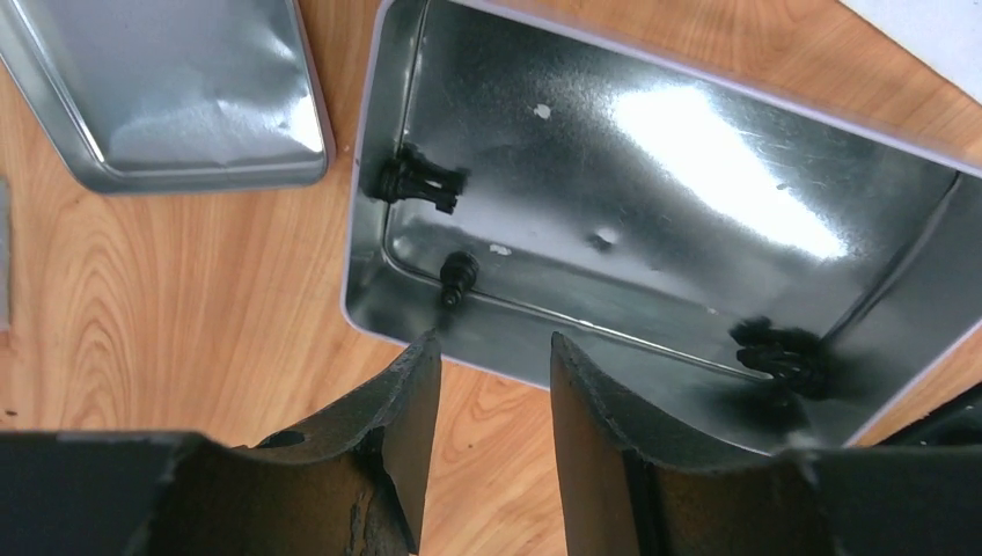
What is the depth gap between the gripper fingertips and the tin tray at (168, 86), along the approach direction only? 4 inches
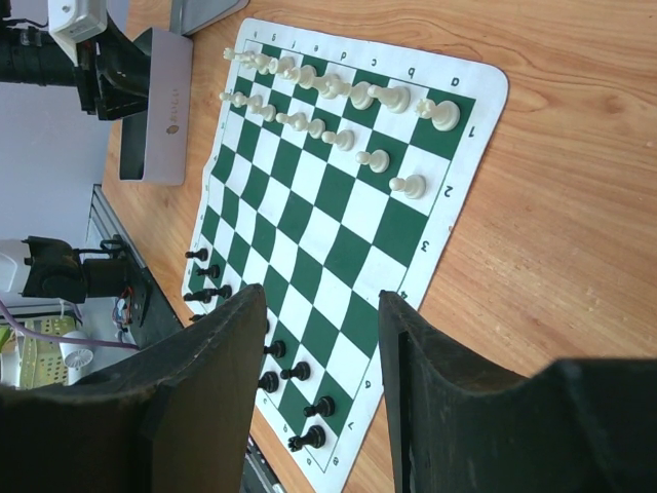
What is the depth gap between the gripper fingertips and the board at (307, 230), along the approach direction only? 6 inches
